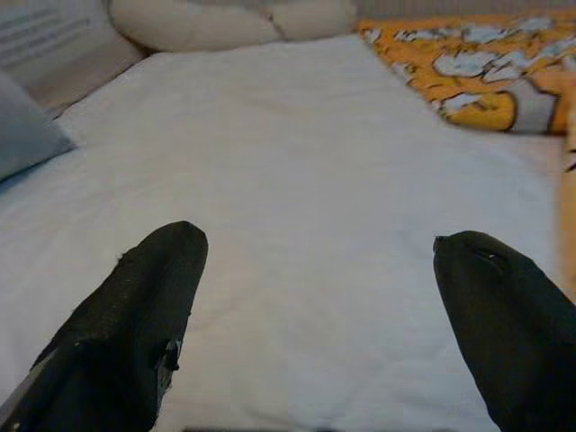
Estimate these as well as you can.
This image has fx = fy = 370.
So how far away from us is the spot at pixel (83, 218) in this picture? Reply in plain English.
44.5cm, roughly.

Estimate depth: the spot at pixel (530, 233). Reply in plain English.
The camera is 35.4cm from the spot at pixel (530, 233).

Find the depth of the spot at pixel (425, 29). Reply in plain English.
I'd say 104.1cm.

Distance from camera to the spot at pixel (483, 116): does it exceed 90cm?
no

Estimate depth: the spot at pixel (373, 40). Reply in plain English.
Somewhere near 99.7cm.

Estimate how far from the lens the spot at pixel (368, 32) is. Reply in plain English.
Somewhere near 106.0cm.

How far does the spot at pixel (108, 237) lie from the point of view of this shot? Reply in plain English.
41.2cm, roughly.

